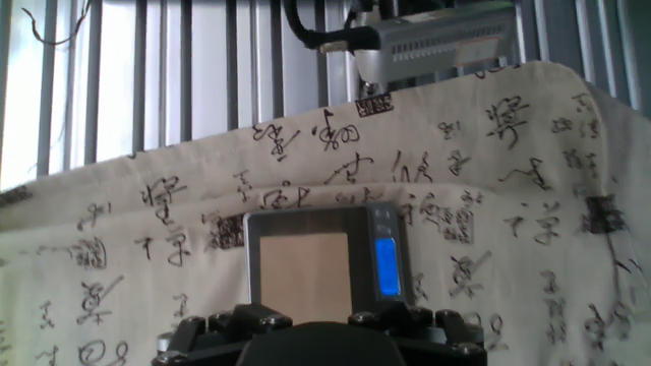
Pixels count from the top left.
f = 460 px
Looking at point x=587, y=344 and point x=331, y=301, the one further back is point x=587, y=344.
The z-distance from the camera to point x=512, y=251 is 0.382 meters.
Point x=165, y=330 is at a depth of 0.365 meters.
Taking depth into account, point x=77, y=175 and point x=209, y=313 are 0.154 meters apart.
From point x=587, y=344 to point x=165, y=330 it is 0.339 meters.
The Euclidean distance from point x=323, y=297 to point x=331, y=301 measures 0.005 meters.
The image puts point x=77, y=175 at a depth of 0.372 meters.
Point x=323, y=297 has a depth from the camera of 0.304 meters.
